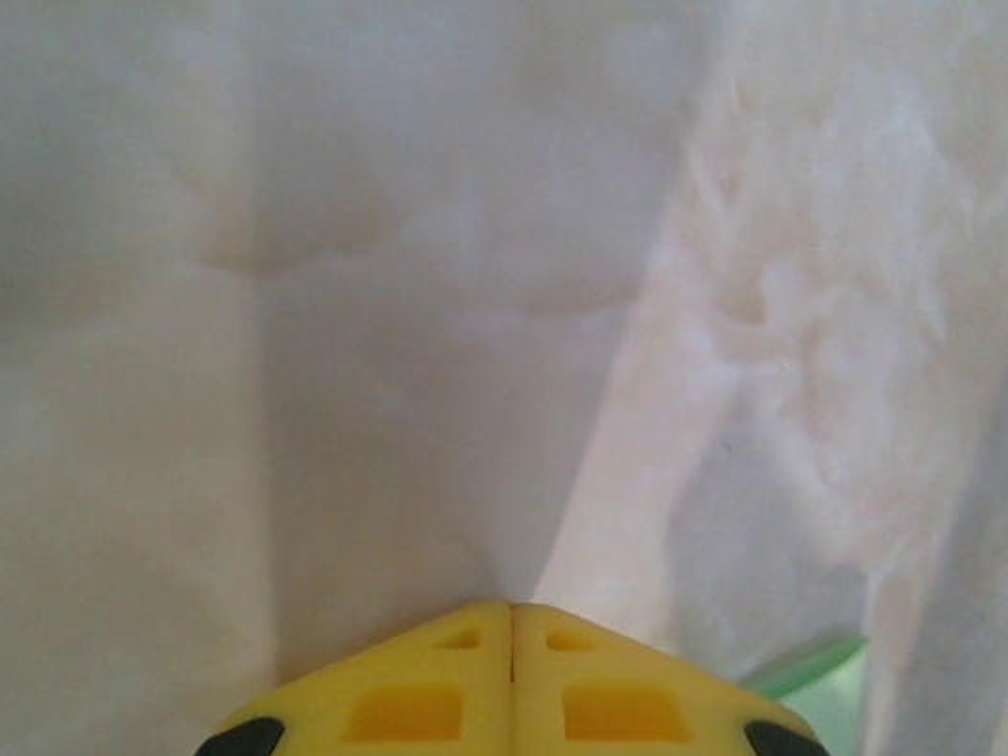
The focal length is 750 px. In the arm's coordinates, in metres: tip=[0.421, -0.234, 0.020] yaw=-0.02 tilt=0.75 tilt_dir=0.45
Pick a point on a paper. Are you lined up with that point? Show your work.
Paper: at (819, 671)
Spot straight below the gripper: (500, 634)
Error right in the picture ≈ 0.082 m
Error up in the picture ≈ -0.034 m
Picture right, in the arm's axes = (cos(yaw), sin(yaw)) = (cos(-0.02), sin(-0.02)) = (1.000, -0.020)
Picture up, in the arm's axes = (-sin(yaw), cos(yaw)) = (0.020, 1.000)
Move = error right × picture right + error up × picture up = 0.082 × (1.000, -0.020) + (-0.034) × (0.020, 1.000) = (0.081, -0.036) m
Target = tip + move = (0.421, -0.234) + (0.081, -0.036) = (0.502, -0.270) m
Distance to move = √(0.081² + (-0.036)²) = 0.089 m
Lined up (within 0.02 m)? 0.089 ≥ 0.02, so no
